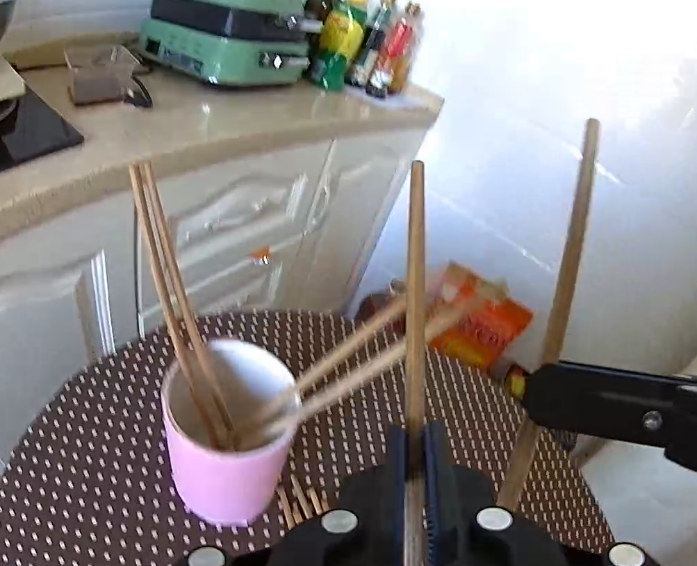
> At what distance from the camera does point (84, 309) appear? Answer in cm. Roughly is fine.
51
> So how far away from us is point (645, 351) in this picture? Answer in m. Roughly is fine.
0.92
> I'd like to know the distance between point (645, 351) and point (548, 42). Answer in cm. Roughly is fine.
83
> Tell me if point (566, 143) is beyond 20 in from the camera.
Yep.
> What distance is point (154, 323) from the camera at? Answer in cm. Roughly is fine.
66
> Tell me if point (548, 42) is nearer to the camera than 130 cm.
Yep.
